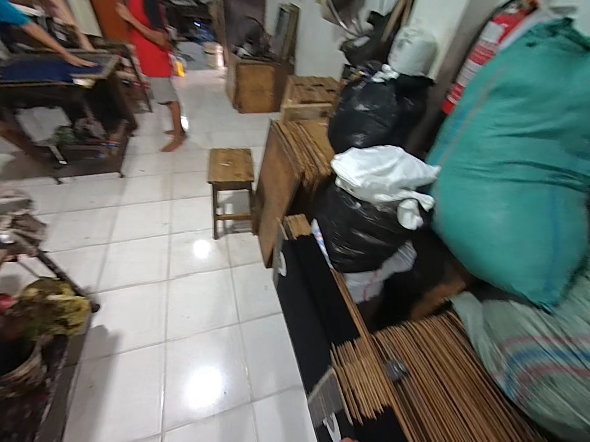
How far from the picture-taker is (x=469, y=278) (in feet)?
3.19

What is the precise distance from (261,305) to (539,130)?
1490mm

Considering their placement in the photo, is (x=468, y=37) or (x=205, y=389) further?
(x=205, y=389)

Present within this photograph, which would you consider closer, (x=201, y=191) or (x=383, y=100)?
(x=383, y=100)

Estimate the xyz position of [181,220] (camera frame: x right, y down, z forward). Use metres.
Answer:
(-0.931, -0.004, 2.066)

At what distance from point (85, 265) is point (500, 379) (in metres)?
2.28

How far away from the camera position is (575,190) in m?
0.69

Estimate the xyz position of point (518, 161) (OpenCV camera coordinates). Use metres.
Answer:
(0.670, -0.178, 0.753)

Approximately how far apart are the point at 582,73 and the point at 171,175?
8.859ft

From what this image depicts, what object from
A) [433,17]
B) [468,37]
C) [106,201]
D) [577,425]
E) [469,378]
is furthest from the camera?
[106,201]

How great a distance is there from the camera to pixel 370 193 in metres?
0.94

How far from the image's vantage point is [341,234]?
3.382 ft

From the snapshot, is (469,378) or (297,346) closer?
(469,378)

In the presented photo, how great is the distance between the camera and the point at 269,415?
1.21 metres

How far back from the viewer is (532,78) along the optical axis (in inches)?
27.14

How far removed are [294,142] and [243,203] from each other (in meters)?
0.98

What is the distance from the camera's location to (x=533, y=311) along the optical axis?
28.36 inches

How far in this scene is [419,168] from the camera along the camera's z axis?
0.95 m

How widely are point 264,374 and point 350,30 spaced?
2644mm

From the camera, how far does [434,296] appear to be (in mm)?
1161

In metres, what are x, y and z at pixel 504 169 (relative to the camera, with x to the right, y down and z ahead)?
(0.648, -0.161, 0.777)

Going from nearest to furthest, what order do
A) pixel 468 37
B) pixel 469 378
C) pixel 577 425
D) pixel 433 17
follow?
pixel 577 425 → pixel 469 378 → pixel 468 37 → pixel 433 17

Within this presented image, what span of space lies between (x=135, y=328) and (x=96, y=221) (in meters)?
1.05
